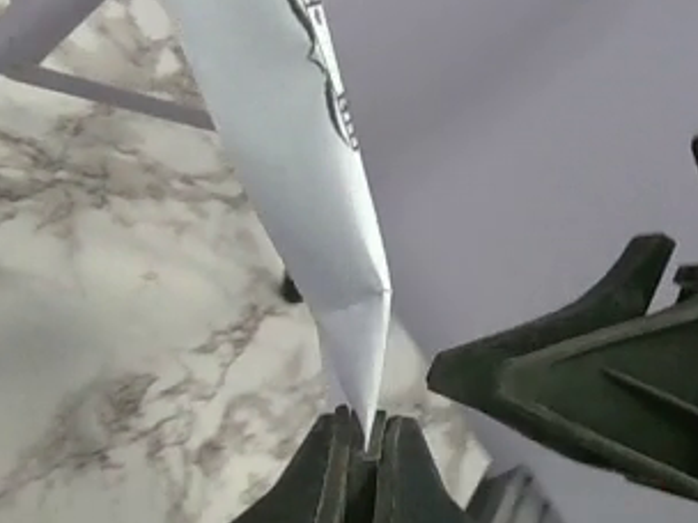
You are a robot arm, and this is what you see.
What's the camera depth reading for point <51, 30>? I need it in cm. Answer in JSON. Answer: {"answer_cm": 30.8}
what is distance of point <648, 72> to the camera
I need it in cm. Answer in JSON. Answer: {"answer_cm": 66.0}
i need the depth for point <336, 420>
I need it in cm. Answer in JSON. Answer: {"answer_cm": 13.6}
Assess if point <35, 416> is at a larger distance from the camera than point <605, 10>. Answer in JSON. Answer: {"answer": false}
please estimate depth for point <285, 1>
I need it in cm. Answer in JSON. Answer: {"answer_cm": 11.8}
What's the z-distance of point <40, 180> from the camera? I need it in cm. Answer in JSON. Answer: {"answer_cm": 49.0}
